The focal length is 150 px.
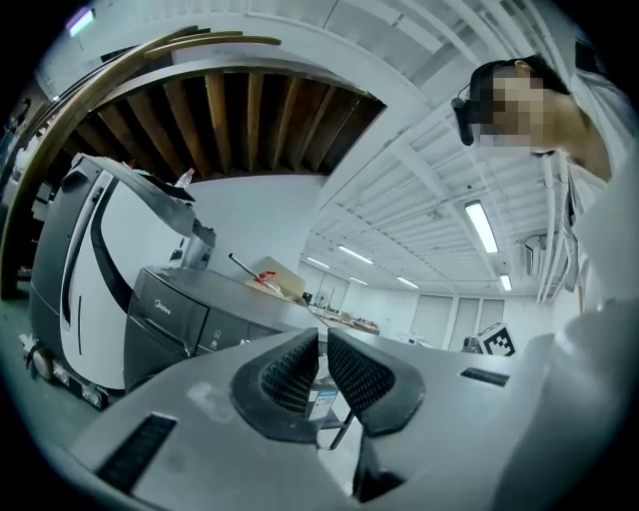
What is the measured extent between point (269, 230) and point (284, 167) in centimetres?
83.0

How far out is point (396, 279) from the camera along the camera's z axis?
4.991 m

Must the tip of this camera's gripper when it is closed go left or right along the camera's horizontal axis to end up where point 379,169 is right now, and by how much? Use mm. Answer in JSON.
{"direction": "right", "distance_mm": 734}

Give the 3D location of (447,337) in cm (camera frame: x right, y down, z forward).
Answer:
(416.4, 274.5, 374.8)

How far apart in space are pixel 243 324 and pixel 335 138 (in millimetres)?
1899

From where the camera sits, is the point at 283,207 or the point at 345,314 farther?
the point at 345,314

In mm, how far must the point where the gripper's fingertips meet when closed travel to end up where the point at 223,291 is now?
438

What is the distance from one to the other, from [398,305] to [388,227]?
3.795m

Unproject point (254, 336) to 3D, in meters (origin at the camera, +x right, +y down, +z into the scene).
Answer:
(-0.144, 0.176, 0.284)

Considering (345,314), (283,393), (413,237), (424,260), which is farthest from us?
(345,314)

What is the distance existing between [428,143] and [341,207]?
181.9 centimetres

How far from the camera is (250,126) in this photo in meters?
0.942

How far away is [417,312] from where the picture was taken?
485.2 centimetres

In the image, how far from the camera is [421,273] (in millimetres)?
4098

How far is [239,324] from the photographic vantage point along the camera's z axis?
0.278 m

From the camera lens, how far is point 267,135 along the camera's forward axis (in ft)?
3.820

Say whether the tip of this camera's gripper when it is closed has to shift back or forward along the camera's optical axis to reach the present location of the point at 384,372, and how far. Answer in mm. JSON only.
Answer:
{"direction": "back", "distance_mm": 54}

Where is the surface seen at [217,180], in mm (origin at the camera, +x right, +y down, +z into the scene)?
(-1224, -880, 1457)

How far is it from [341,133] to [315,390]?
6.499 feet

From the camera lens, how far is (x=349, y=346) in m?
0.081

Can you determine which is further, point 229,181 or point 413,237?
point 413,237

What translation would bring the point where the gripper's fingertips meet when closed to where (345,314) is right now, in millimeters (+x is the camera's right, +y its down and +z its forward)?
(954, 2324, 5587)

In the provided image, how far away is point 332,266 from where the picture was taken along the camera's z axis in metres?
5.459

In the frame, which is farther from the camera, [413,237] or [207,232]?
[413,237]

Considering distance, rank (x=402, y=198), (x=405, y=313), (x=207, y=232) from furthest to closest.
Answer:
(x=405, y=313) > (x=402, y=198) > (x=207, y=232)

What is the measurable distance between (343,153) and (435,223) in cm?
185.0

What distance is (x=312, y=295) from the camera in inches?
227.36
